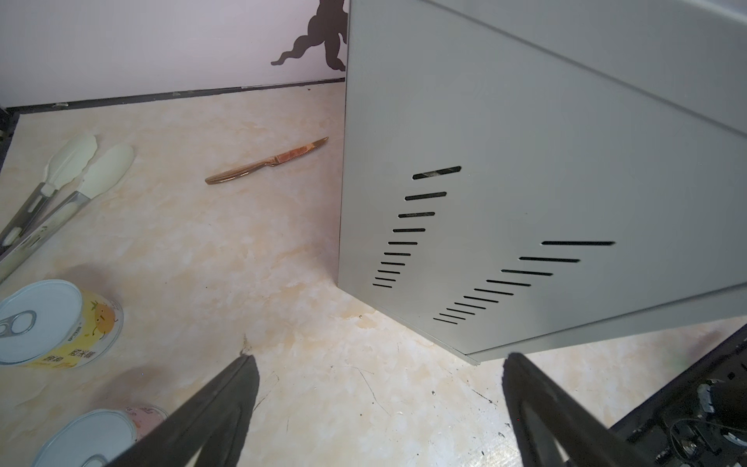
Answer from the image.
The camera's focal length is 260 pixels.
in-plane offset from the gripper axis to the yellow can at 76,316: left 11.6 inches / down 4.2 inches
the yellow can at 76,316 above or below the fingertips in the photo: above
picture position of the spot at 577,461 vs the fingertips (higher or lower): lower
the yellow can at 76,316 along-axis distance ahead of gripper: 5.2 inches
